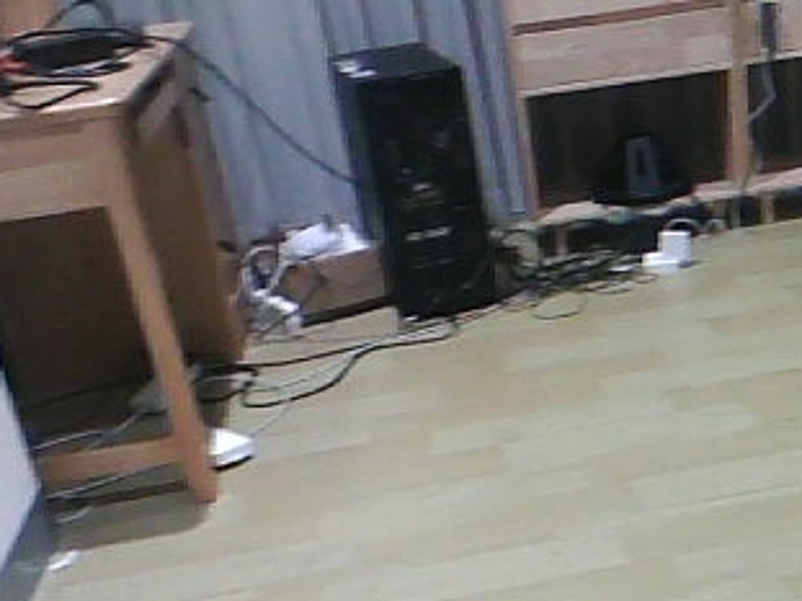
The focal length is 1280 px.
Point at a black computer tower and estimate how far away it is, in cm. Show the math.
Location: (419, 176)
Edges: (360, 192), (479, 170)
Apparent size = √((479 − 360)² + (192 − 170)²) = 121 px
Physical size ≈ 29.7 cm
Depth = focal length × physical size / apparent size = 1280 × 29.7 / 121 = 314.2 cm
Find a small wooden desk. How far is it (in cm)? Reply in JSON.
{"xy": [65, 109], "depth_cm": 204.6}
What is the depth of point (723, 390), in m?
2.544
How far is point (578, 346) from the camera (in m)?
2.873
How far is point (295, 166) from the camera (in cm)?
363.4
